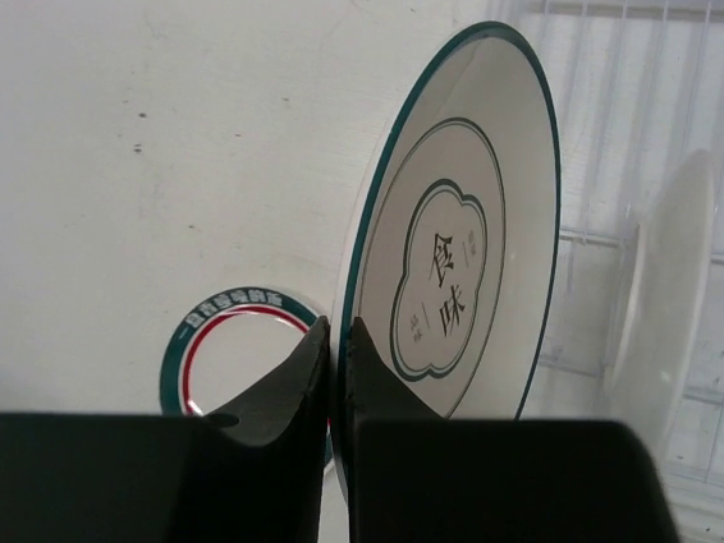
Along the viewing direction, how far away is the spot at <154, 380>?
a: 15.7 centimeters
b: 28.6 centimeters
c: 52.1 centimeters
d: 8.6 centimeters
c
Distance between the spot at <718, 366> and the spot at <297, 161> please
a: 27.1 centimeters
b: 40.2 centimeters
b
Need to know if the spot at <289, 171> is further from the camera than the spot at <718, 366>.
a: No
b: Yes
b
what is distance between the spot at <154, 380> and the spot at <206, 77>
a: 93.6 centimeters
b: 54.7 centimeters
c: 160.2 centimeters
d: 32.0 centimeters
d
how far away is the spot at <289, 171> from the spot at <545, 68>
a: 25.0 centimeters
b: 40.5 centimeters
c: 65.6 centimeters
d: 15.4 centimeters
a
